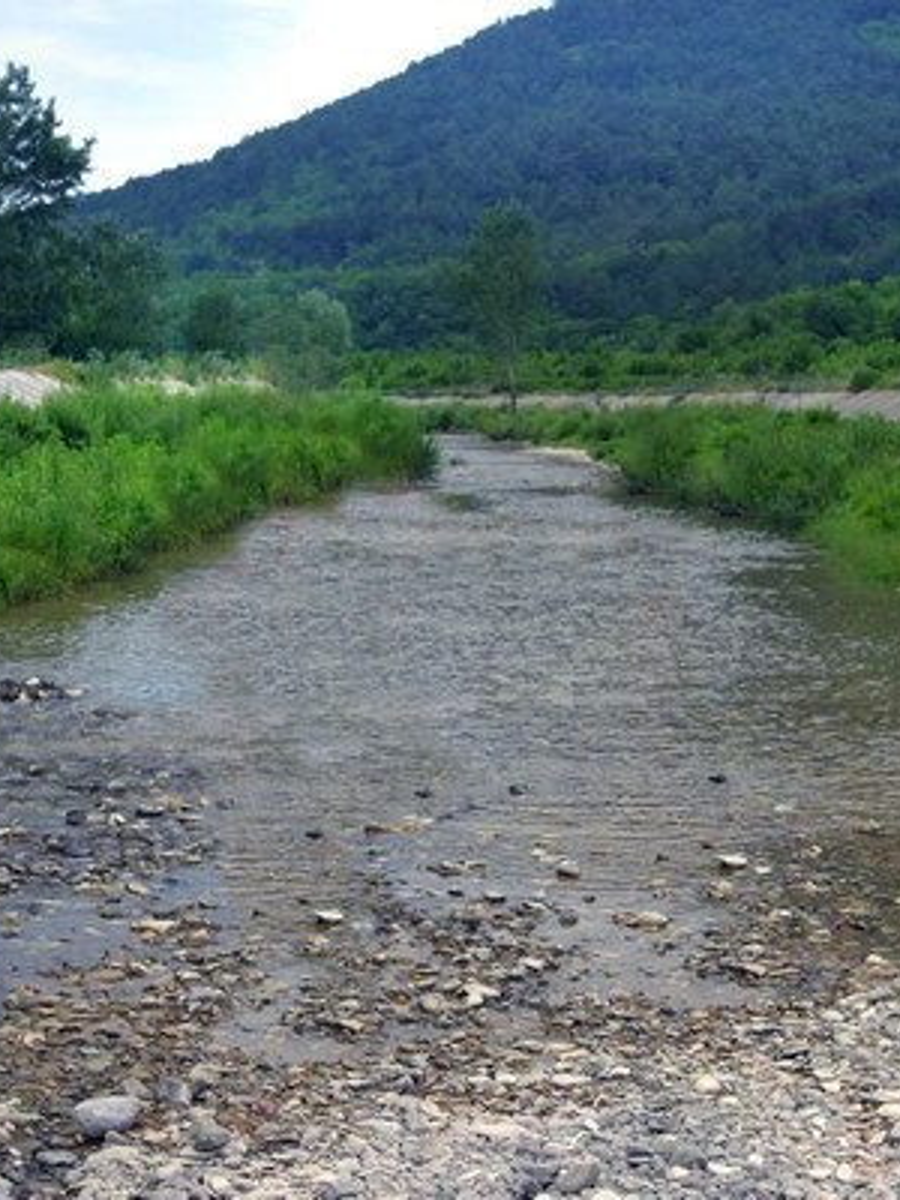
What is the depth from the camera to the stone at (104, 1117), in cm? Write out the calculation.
Opposite edges: (76, 1125), (143, 1103)
Physical span parallel to the image plane ≈ 30.8 cm
Span in the image = √((143 - 76)² + (1125 - 1103)²) = 71 px
Focal length ≈ 1790 px
Distance from the camera = focal length × physical span / span in the image = 1790 × 30.8 / 71 = 776.5 cm
